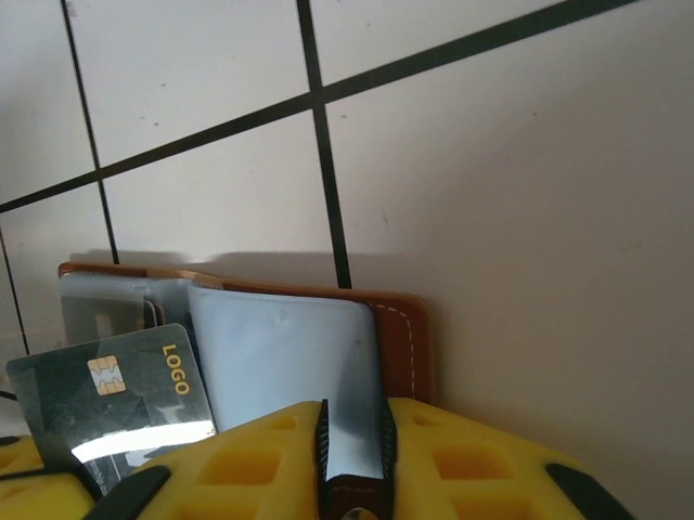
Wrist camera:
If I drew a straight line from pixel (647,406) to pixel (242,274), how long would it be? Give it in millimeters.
98 millimeters.
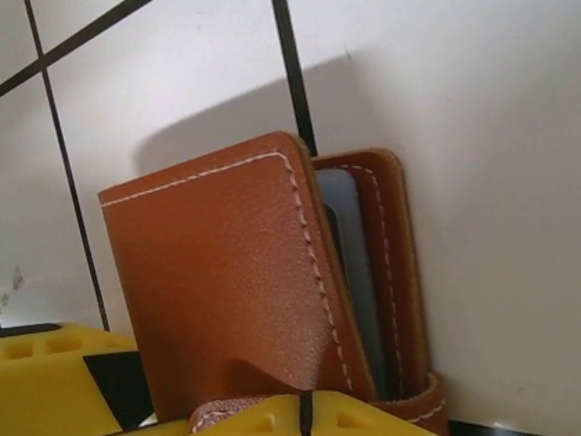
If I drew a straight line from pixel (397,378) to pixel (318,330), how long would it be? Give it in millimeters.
19 millimeters.
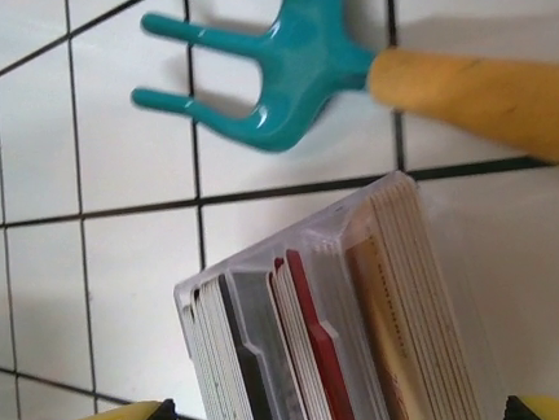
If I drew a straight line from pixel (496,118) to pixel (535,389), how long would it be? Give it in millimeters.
77 millimeters.
